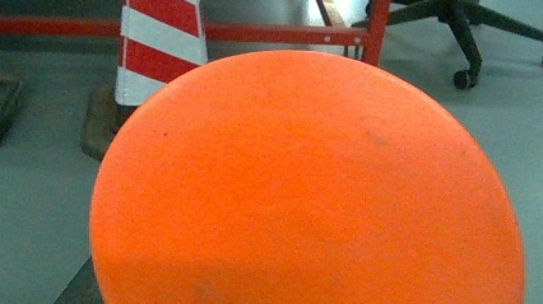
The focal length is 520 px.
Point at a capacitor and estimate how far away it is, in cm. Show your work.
Pixel: (307, 228)
Endpoints: (91, 233), (520, 233)
Apparent span = 520 − 91 = 429 px
Actual span ≈ 5.3 cm
Distance = focal length × actual span / apparent span = 520 × 5.3 / 429 = 6.4 cm
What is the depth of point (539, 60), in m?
1.618
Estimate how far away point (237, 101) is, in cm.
6.4
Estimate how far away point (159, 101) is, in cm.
6.9
